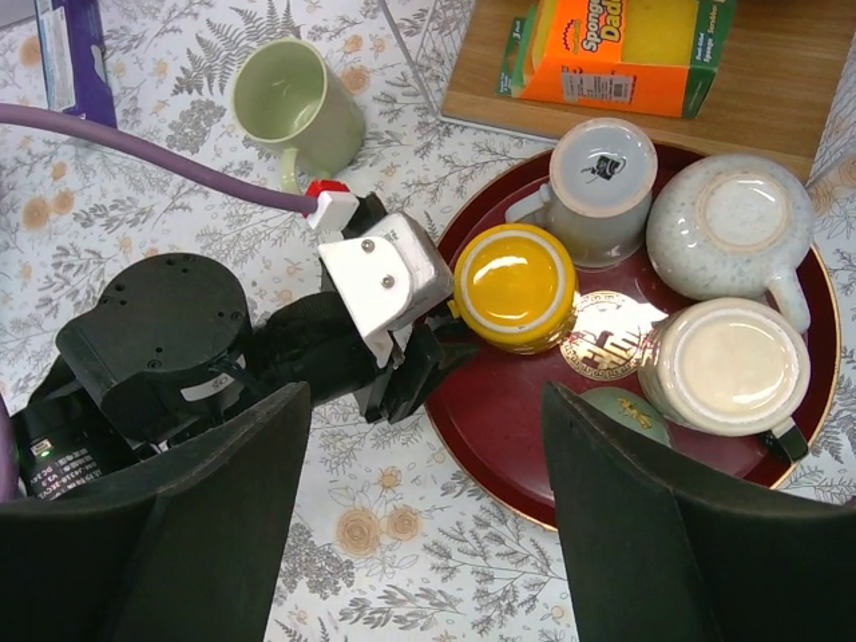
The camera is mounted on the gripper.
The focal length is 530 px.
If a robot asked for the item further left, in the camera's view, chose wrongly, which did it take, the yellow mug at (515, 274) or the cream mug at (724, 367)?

The cream mug.

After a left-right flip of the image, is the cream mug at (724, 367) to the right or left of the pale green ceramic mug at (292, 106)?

Left.

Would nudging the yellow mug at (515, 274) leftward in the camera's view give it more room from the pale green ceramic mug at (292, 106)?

No.

